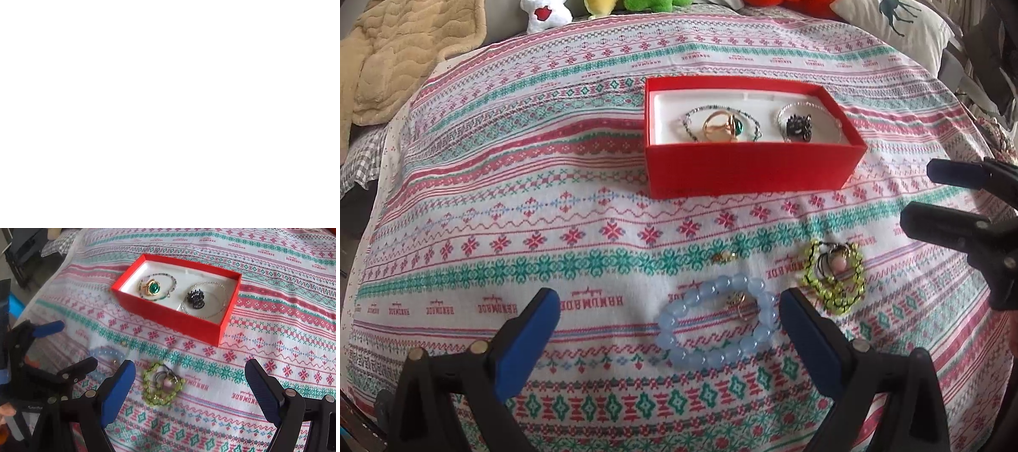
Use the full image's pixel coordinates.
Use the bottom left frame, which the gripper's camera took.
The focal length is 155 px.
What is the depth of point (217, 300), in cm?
20.3
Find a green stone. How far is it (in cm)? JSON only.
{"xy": [152, 289], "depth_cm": 21.5}
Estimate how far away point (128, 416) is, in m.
0.155
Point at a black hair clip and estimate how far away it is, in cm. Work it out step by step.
Location: (195, 299)
Edges: (192, 290), (199, 309)
Size in pixels = sqrt((199 - 192)^2 + (309 - 290)^2) = 20 px
Real size: about 2.7 cm
Depth = focal length * real size / size in pixels = 155 * 2.7 / 20 = 20.9 cm
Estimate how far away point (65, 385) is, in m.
0.097
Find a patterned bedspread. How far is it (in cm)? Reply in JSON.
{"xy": [303, 319], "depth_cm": 20.6}
